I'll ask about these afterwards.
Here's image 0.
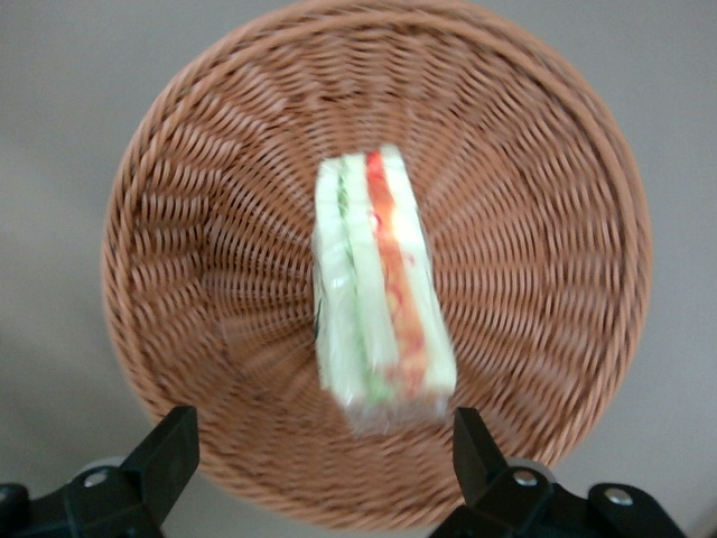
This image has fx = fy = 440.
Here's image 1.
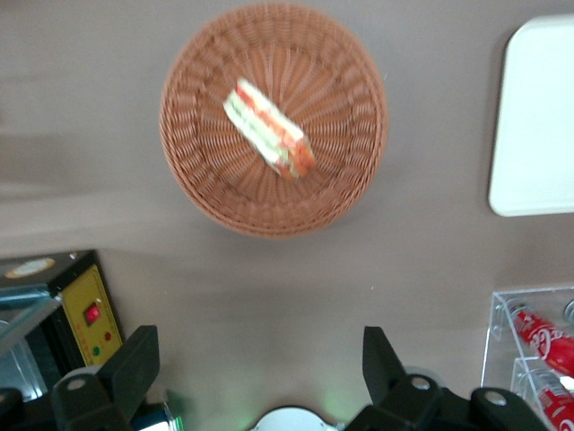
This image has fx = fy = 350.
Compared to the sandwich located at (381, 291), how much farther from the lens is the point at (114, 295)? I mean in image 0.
4.8cm
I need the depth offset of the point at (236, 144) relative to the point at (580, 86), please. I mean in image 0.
4.2cm
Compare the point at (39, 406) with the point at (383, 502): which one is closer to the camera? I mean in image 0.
the point at (383, 502)
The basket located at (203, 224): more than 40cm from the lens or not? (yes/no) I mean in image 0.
no
